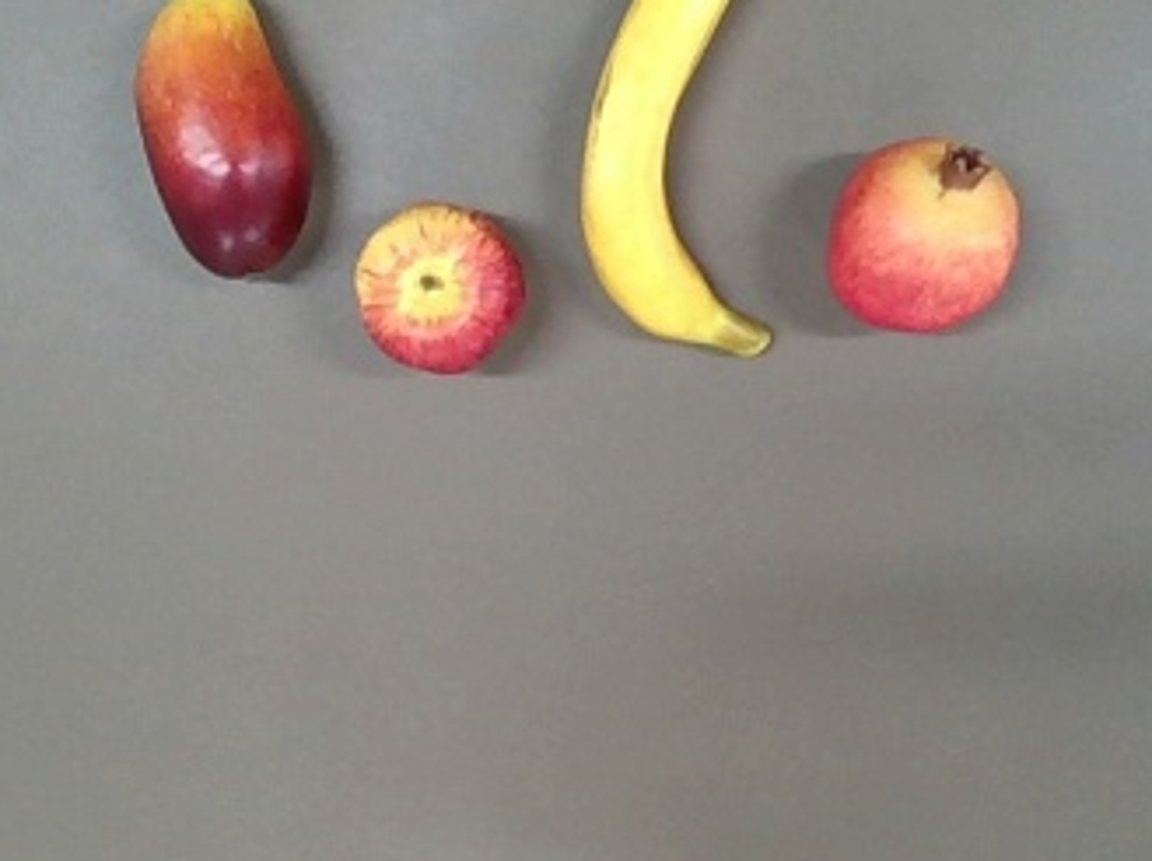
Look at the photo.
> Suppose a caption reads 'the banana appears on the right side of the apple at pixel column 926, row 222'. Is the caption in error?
yes
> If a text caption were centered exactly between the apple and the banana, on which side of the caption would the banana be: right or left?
left
